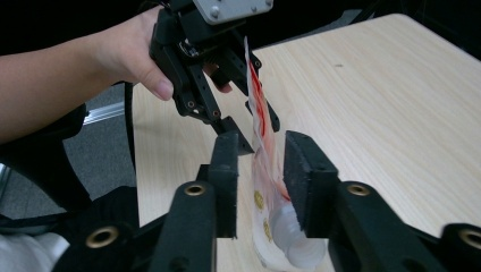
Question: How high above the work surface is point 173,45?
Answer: 19.2 centimetres

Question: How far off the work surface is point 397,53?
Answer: 0.0 centimetres

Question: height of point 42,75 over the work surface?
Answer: 14.3 centimetres

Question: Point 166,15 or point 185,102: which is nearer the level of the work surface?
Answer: point 185,102

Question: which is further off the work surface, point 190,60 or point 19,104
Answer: point 190,60

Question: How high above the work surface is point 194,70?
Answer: 17.3 centimetres

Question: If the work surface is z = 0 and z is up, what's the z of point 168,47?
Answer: 19.2 centimetres

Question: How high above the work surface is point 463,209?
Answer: 0.0 centimetres

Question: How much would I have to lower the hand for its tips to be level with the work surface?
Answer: 20.3 centimetres

